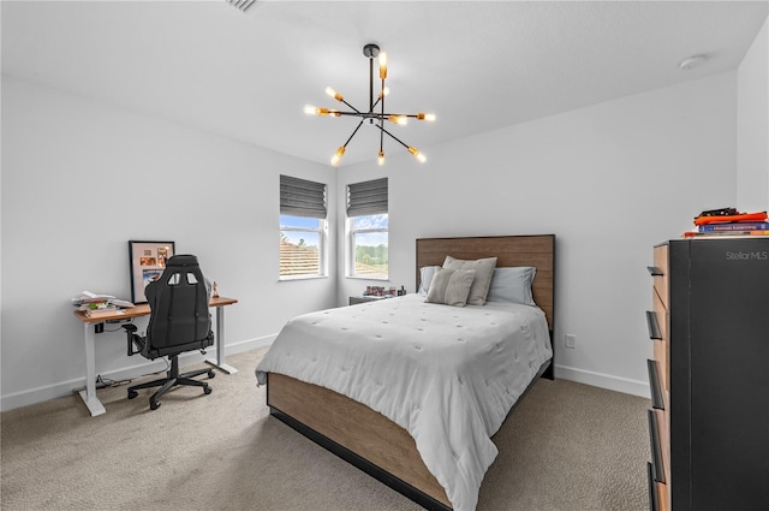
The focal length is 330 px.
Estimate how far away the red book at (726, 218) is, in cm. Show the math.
Endpoints: (693, 221), (768, 216)
Real size ~ 27.1 cm
Size in pixels = sqrt((768 - 693)**2 + (221 - 216)**2) = 75 px
Distance from the camera = focal length * real size / size in pixels = 330 * 27.1 / 75 = 119.2 cm
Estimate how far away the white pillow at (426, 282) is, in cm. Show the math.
Endpoints: (436, 265), (420, 295)
Real size ~ 37.8 cm
Size in pixels = sqrt((436 - 420)**2 + (295 - 265)**2) = 34 px
Distance from the camera = focal length * real size / size in pixels = 330 * 37.8 / 34 = 366.9 cm
